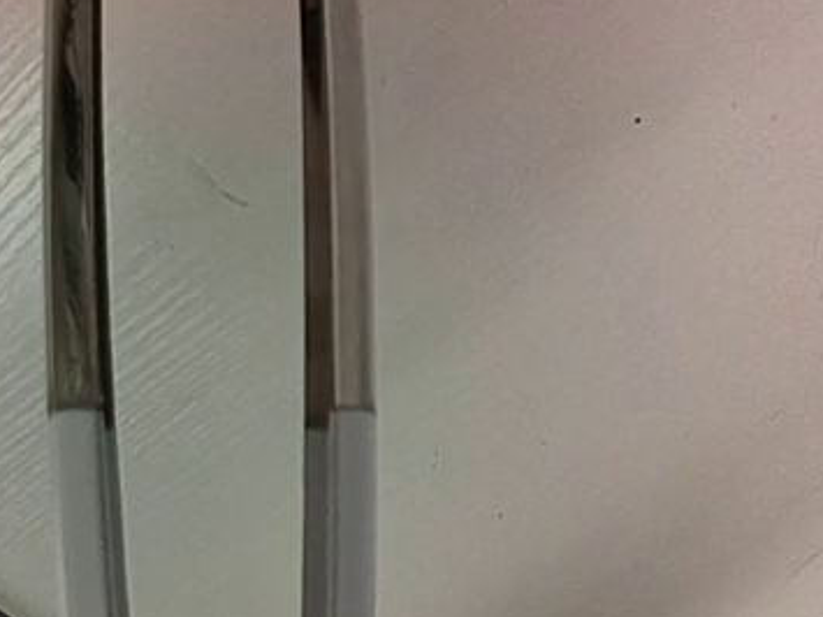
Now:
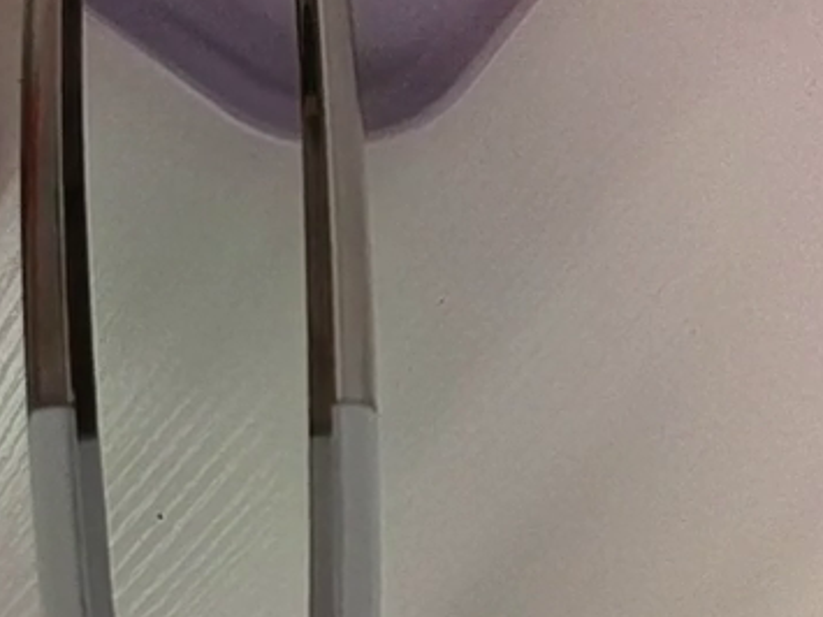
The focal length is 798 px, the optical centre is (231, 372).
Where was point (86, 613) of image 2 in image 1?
on the gripper
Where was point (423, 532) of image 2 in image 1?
out of view
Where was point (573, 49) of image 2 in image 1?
out of view
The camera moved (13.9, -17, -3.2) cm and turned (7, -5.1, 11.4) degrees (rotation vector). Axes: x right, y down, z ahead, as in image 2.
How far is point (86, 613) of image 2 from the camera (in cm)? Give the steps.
Match in image 1: it moves with the camera, so can't triangulate
Estimated depth ≈ 6.1 cm
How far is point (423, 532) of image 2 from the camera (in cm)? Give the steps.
Match in image 1: out of view, so can't triangulate
Estimated depth ≈ 19.9 cm
